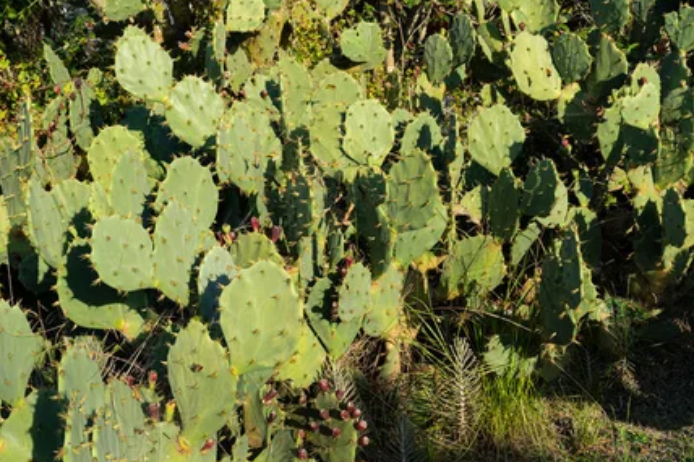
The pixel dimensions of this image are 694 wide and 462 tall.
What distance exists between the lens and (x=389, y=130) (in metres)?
4.61

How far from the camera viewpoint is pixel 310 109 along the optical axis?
5037mm

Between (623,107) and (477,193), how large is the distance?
76cm

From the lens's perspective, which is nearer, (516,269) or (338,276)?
(338,276)

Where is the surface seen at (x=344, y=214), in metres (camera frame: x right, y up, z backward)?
(-0.01, 0.07, -4.80)

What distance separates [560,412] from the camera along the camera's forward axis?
4536 millimetres

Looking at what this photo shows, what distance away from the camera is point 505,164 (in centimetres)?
478

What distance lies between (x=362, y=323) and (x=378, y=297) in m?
0.12

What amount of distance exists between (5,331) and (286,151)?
173 centimetres

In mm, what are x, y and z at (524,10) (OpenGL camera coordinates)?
(929, 1154, -5500)

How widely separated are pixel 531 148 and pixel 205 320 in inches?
109

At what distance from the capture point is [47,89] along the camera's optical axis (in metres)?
7.10

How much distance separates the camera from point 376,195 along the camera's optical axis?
4.24 meters

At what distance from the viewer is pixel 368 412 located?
4.33 m

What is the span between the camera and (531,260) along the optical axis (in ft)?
16.5

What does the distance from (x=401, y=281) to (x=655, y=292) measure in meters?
1.37

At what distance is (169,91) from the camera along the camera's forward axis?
4573mm

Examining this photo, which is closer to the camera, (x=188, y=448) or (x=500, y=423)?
(x=188, y=448)

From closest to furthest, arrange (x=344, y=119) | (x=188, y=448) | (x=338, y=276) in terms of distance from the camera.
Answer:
(x=188, y=448) < (x=338, y=276) < (x=344, y=119)

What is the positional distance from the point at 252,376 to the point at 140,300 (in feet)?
1.85

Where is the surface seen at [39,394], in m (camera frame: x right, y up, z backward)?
(-0.94, -0.50, -3.24)

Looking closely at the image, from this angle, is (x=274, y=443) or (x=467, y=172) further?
(x=467, y=172)

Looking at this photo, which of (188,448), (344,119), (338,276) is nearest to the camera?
(188,448)
